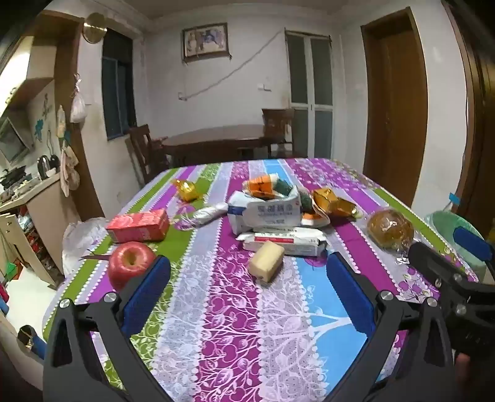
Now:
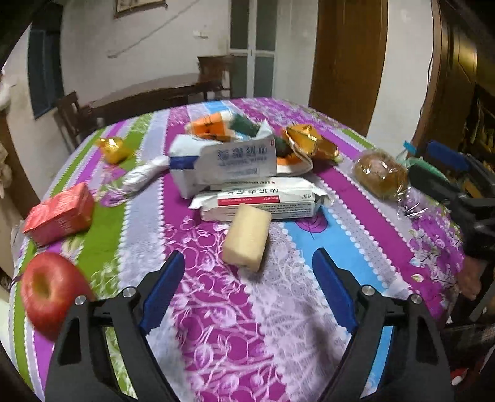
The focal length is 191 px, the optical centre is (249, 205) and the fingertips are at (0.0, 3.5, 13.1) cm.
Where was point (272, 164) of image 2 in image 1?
[296, 218]
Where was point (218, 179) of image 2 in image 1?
[257, 224]
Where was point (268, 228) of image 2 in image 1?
[281, 258]
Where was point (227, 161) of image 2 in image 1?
[264, 213]
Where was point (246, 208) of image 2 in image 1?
[268, 243]
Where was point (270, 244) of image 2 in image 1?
[282, 269]
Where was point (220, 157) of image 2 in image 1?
[259, 210]
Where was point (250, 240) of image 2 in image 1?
[266, 261]
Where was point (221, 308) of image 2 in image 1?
[239, 297]
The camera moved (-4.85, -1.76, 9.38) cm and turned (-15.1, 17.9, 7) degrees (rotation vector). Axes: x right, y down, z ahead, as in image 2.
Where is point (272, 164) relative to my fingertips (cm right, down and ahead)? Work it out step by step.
Match in image 1: (296, 218)
Lens distortion: small
Without the rotation = (296, 218) rotated by (15.1, -17.9, -7) degrees = (234, 165)
Shift in x = 234 - 272 = -38 px
Pixels from centre = 234 - 249 = -15 px
Depth = (focal length · move right - pixels from centre · move ahead) / shift = (191 · (-4.85) - (-15) · 9.38) / (-38) = (-926.35 - (-140.7)) / (-38) = -785.65 / (-38) = 20.7 cm
Right of the camera = (x - centre x) · depth / focal length = (272 - 249) · 20.7 / 191 = 2.5 cm
Down from the camera = (y - centre y) · depth / focal length = (164 - 205) · 20.7 / 191 = -4.4 cm
Offset = (right, down, depth) - fingertips = (2.5, -4.4, 20.7) - (0.0, 3.5, 13.1) = (2.5, -7.9, 7.6) cm
Would the fingertips close on that exact spot? no
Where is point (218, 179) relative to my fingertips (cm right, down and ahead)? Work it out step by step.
Match in image 1: (257, 224)
Lens distortion: small
Without the rotation = (257, 224) rotated by (15.1, -17.9, -7) degrees = (195, 175)
Shift in x = 195 - 218 = -23 px
Pixels from centre = 195 - 249 = -54 px
Depth = (focal length · move right - pixels from centre · move ahead) / shift = (191 · (-4.85) - (-54) · 9.38) / (-23) = (-926.35 - (-506.52)) / (-23) = -419.83 / (-23) = 18.3 cm
Right of the camera = (x - centre x) · depth / focal length = (218 - 249) · 18.3 / 191 = -3.0 cm
Down from the camera = (y - centre y) · depth / focal length = (179 - 205) · 18.3 / 191 = -2.5 cm
Offset = (right, down, depth) - fingertips = (-3.0, -2.5, 18.3) - (0.0, 3.5, 13.1) = (-3.0, -6.0, 5.2) cm
Would the fingertips close on that exact spot? no
